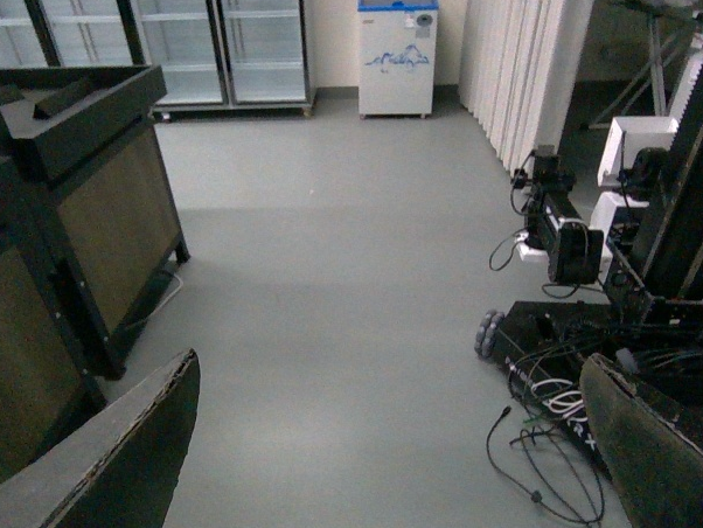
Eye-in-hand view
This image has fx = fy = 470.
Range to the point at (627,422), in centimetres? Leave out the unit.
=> 8.5
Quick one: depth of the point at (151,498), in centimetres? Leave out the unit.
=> 8.1
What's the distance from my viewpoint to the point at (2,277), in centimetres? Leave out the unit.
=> 92.4
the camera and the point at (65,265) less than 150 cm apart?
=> Yes.
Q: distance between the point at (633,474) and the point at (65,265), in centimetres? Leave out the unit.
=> 125.8
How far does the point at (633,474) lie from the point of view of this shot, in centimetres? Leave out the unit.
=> 8.4
